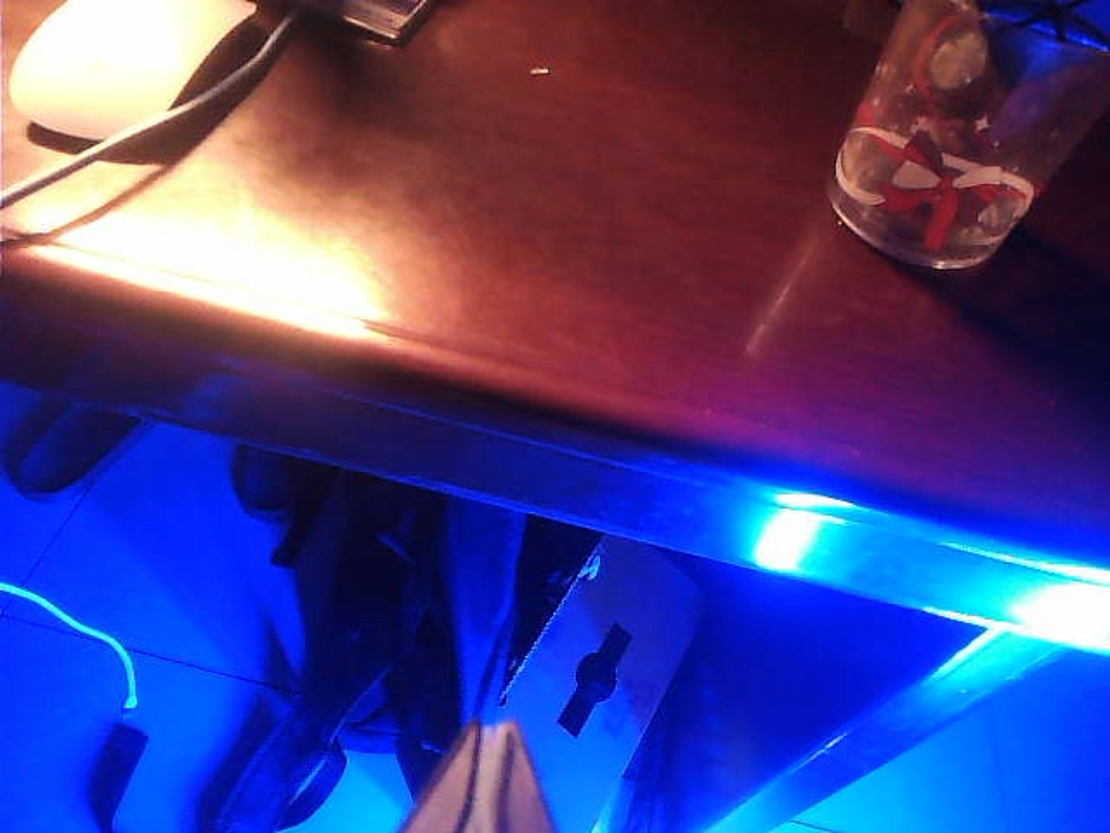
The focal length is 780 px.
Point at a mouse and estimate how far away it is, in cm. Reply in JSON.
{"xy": [106, 65], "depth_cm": 28.6}
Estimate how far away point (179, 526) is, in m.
1.023
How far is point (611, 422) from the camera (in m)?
0.244
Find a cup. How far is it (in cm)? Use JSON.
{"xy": [980, 99], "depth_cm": 25.8}
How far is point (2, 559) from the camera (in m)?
0.963
